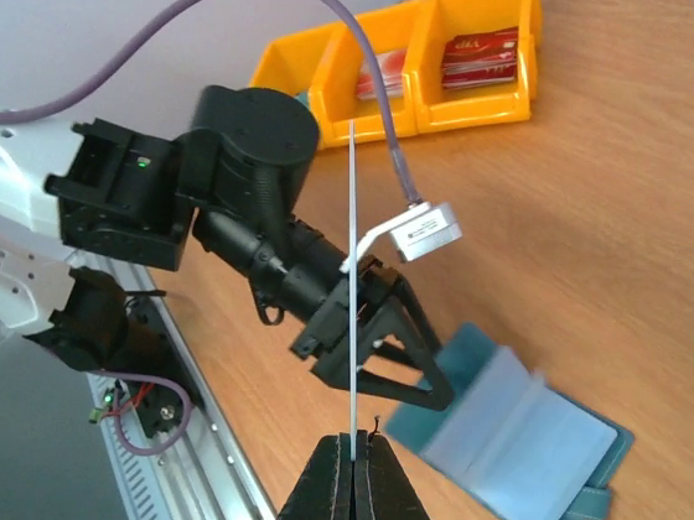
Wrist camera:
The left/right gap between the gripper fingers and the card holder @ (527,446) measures 12.8 centimeters right.
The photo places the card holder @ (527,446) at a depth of 35.6 centimeters.
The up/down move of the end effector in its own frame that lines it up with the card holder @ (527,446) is 18.8 centimeters down.
